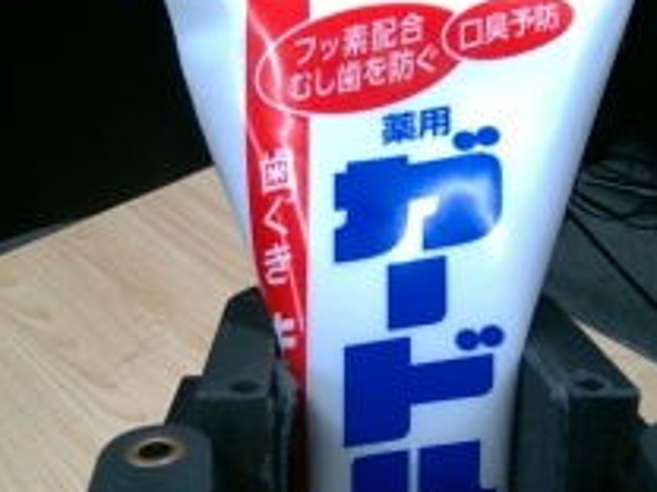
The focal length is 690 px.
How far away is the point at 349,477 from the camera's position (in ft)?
0.265

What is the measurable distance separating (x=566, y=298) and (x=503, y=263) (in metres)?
1.574

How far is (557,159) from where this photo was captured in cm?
7.5

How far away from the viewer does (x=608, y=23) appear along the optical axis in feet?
0.237

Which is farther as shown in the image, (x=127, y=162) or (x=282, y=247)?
(x=127, y=162)

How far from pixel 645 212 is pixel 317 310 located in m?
1.931

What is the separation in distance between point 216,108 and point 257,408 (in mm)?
32

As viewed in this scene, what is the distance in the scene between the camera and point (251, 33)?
7.1cm

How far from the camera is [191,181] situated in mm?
577

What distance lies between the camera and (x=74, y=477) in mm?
341

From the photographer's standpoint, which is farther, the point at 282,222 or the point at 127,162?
the point at 127,162

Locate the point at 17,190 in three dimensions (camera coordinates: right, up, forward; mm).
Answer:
(-431, 76, 953)

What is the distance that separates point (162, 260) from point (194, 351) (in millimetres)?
99

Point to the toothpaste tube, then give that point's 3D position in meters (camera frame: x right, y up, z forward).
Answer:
(418, 320), at (0.010, -0.008, 0.077)

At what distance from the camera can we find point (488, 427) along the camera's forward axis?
81mm

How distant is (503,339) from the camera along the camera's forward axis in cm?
7.9

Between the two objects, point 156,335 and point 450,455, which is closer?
point 450,455

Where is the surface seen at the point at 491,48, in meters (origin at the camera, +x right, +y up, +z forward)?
(0.017, 0.020, 0.071)
